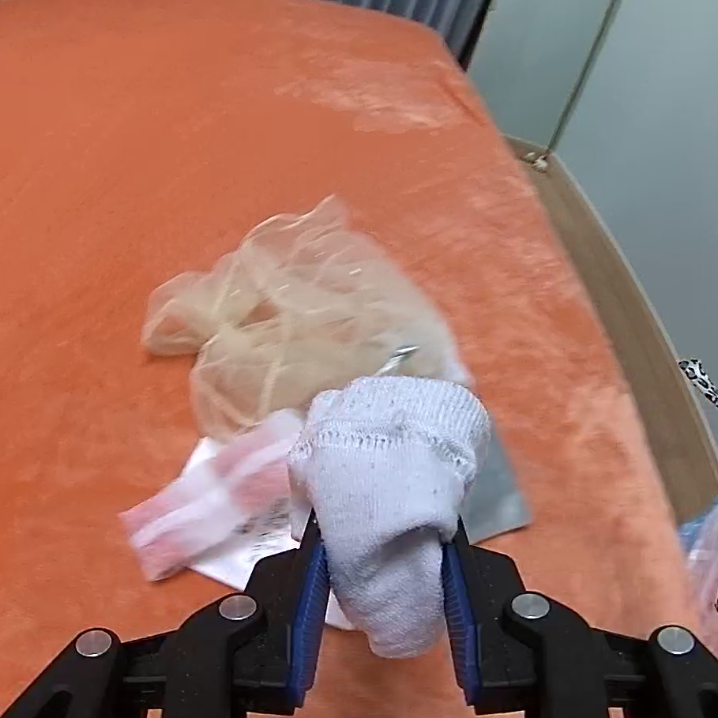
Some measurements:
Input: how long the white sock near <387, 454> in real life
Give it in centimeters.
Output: It's about 6.1 centimeters long.
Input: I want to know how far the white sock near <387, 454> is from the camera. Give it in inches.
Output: About 4.2 inches from the camera.
